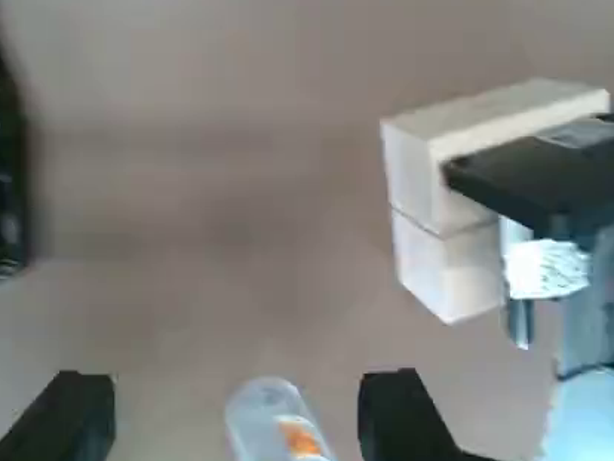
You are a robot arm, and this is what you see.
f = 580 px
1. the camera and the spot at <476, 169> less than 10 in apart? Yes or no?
no
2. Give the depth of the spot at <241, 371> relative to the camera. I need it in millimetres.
That's 646 mm.
